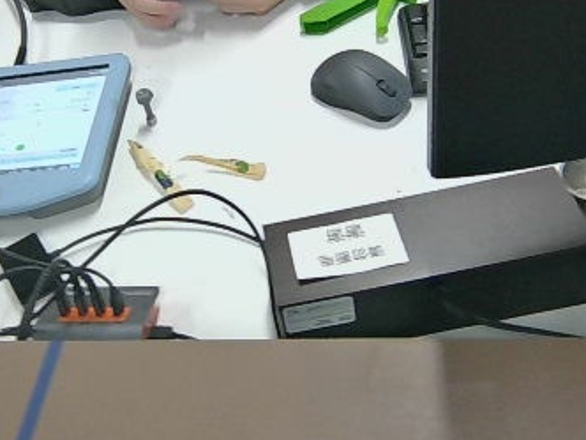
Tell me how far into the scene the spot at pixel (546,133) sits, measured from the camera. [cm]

51.8 cm

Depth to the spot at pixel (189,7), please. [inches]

38.4 in

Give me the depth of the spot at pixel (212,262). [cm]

70.0 cm

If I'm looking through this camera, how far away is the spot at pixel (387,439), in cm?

46.2 cm

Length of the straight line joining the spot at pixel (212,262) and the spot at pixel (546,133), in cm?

30.3 cm

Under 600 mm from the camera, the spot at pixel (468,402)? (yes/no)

yes

